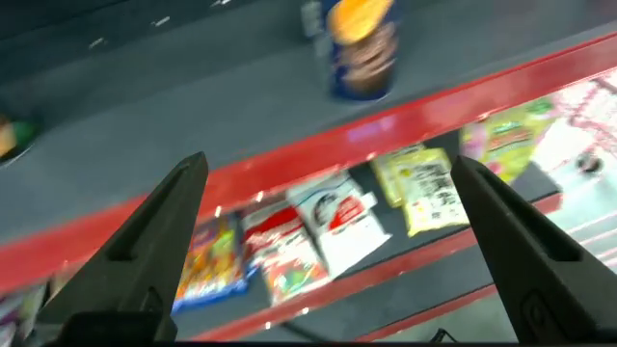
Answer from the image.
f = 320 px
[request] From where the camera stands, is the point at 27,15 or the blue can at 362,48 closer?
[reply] blue can at 362,48
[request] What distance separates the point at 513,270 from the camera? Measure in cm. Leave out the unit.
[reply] 9.4
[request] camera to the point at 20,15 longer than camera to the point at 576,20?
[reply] Yes
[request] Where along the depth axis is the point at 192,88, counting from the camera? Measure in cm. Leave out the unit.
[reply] 36.5
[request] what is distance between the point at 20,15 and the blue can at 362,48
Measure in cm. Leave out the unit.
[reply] 44.7
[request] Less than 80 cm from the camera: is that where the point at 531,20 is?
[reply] Yes
